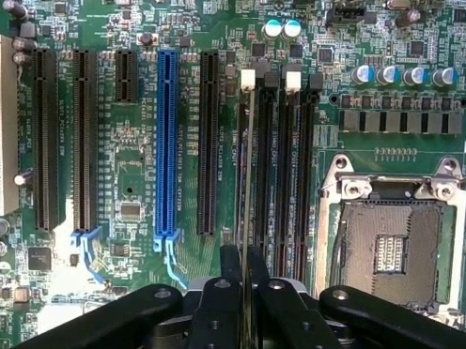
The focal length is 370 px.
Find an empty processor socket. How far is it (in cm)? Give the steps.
Position in the image: (394, 246)
Endpoints: (316, 228), (463, 233)
Size in the image = sqrt((463 - 316)^2 + (233 - 228)^2) = 147 px
True size ≈ 7.7 cm
Distance = focal length * true size / size in the image = 370 * 7.7 / 147 = 19.4 cm
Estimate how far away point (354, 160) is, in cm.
18.8
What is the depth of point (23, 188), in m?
0.190
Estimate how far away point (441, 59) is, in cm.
18.4
